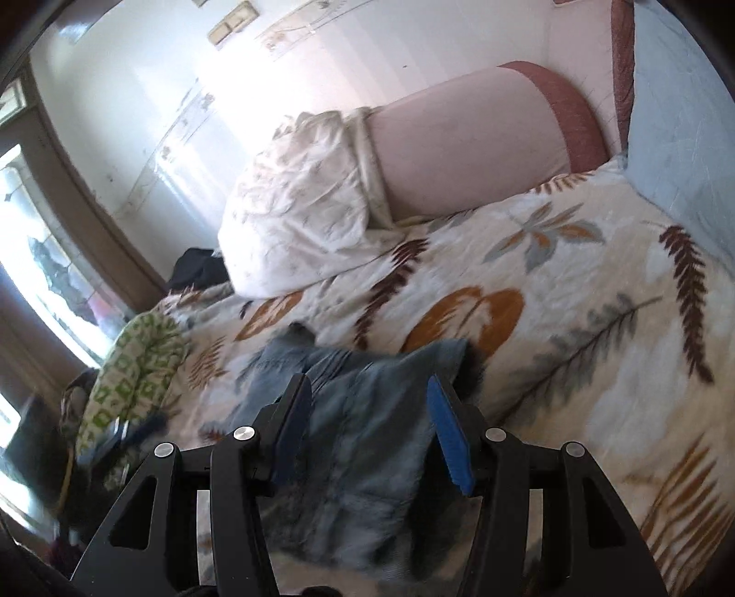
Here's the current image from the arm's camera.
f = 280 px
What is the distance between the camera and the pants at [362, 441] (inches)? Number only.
7.5
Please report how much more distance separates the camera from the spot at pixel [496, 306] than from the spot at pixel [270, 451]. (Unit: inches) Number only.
8.0
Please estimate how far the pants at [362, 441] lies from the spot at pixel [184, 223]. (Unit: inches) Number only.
47.1
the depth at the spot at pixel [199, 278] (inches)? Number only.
27.5
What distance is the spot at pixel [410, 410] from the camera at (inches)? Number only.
7.2
